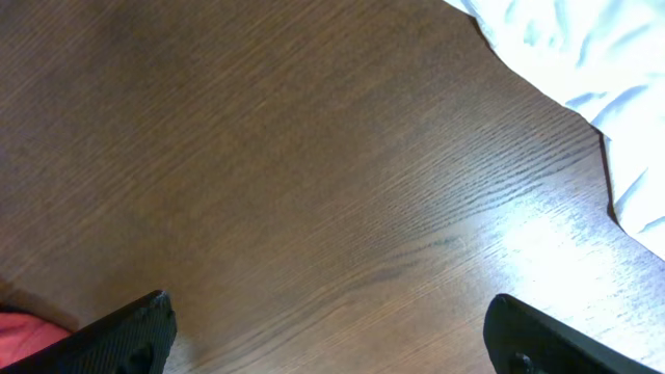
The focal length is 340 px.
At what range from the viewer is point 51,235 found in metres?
0.266

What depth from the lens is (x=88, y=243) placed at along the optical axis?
26.8cm

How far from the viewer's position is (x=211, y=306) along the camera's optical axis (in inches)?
11.12

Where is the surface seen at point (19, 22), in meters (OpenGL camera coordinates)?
(-0.209, 0.110, -0.225)

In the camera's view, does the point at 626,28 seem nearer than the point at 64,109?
Yes

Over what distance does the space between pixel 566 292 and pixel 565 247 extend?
0.042 metres

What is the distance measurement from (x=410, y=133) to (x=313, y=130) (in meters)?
0.071

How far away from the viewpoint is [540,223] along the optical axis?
0.263 metres

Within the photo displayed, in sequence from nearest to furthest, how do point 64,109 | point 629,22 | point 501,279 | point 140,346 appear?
1. point 140,346
2. point 629,22
3. point 64,109
4. point 501,279

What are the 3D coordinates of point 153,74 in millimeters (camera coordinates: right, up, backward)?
(-123, 78, -234)

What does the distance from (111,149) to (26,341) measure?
0.184 m

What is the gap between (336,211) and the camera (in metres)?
0.260

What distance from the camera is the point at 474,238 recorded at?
0.266m

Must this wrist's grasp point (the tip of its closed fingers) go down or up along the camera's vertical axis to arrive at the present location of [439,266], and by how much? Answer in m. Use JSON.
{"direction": "down", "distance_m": 0.031}

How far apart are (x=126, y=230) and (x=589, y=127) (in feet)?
1.180

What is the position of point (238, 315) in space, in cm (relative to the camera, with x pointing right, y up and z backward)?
(-7.7, -11.0, -28.5)

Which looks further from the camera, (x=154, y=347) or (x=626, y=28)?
(x=626, y=28)

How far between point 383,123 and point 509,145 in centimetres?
9.5

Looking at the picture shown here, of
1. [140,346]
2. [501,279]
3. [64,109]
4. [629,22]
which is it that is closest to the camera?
[140,346]

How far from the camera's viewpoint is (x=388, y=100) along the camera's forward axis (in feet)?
0.783

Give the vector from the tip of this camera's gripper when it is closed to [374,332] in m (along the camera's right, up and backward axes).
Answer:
(0.039, -0.092, -0.194)

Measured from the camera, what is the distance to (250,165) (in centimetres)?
25.1

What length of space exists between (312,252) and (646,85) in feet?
0.869

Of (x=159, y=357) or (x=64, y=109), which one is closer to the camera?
(x=159, y=357)

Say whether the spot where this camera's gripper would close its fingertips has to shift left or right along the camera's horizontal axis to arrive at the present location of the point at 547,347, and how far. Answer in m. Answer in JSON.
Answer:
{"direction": "right", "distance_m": 0.046}

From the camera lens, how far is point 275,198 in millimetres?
258

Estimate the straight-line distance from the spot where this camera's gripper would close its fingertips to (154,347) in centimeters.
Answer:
4.6
